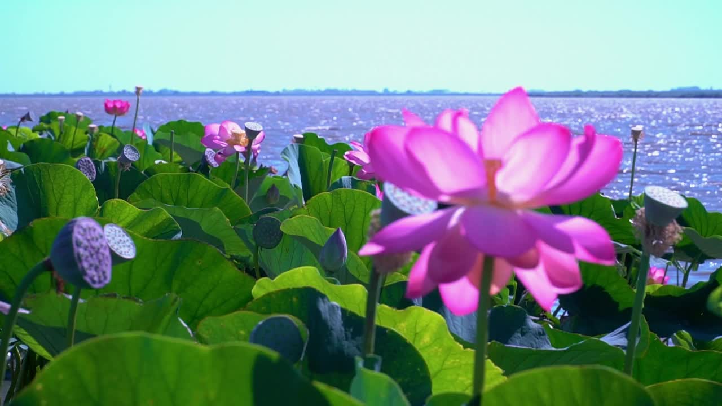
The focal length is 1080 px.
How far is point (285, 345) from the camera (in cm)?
122.2
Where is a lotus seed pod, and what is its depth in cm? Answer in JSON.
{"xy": [82, 254], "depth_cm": 111.9}
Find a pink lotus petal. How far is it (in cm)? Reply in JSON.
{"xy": [409, 233], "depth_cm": 98.8}
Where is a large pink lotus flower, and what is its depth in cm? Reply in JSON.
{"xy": [493, 200], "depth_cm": 103.3}
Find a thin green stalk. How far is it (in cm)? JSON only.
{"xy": [481, 327], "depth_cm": 103.8}
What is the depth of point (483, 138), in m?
1.079
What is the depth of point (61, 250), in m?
1.117
